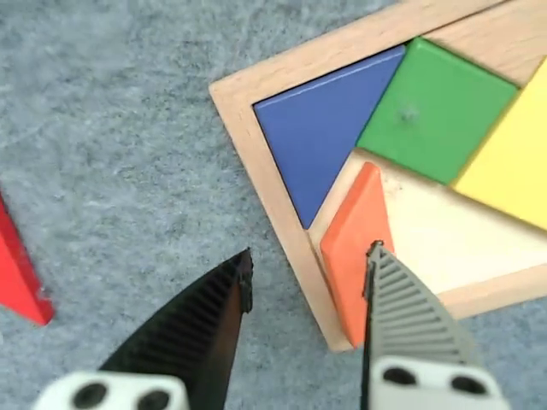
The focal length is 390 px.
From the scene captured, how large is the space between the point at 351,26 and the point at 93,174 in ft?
0.329

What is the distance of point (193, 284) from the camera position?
0.109m

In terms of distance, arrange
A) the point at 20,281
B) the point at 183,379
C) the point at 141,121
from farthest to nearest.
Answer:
the point at 20,281 > the point at 141,121 > the point at 183,379

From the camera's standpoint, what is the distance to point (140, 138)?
133 millimetres

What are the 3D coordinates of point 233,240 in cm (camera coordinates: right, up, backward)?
(-1.5, -1.4, -15.1)

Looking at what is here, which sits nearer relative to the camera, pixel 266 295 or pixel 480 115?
pixel 480 115

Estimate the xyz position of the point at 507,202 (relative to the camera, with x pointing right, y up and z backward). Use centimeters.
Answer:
(7.9, 0.1, -13.0)

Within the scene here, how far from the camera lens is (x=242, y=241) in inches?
5.96

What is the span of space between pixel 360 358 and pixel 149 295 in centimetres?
9.9

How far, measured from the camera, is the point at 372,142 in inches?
4.79

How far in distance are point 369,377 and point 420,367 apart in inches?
0.40

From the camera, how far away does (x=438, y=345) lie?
0.083 m

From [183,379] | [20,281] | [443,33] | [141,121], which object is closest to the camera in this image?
[183,379]

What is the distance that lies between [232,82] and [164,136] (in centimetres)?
3.3

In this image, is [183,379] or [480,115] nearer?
[183,379]

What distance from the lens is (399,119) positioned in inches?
4.64

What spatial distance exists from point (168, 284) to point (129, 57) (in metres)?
0.089

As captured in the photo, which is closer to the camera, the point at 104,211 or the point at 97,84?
the point at 97,84

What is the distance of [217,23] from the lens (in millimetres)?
116

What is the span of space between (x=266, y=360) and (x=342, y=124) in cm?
11.8

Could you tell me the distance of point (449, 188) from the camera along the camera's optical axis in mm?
136

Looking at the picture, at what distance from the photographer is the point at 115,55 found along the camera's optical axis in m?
0.121

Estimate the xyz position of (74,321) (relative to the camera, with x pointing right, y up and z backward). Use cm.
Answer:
(-8.8, -5.1, -17.2)
